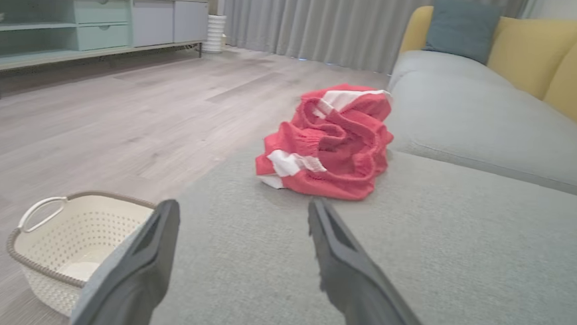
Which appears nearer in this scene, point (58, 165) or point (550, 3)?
point (58, 165)

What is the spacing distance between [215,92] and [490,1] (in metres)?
2.839

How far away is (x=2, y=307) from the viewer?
54.2 centimetres

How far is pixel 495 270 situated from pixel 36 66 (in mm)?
2692

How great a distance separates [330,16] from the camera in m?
3.716

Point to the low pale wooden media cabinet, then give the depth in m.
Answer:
[70,24], 1.718 m

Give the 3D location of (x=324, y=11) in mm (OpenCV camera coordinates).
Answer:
(380, -1648, 3714)

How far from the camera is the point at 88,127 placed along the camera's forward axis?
1328mm

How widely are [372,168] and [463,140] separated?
45.7 centimetres

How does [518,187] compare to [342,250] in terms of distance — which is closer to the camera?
[342,250]

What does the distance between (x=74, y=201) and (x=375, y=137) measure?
639 mm

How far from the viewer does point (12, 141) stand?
1102 millimetres

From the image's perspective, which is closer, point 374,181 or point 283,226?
point 283,226

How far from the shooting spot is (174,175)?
110.3 cm

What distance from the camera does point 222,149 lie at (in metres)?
1.353

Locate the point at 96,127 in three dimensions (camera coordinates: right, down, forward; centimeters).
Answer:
(-84.7, -16.0, 134.2)

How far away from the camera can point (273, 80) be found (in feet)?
8.764

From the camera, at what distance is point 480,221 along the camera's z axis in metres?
0.375
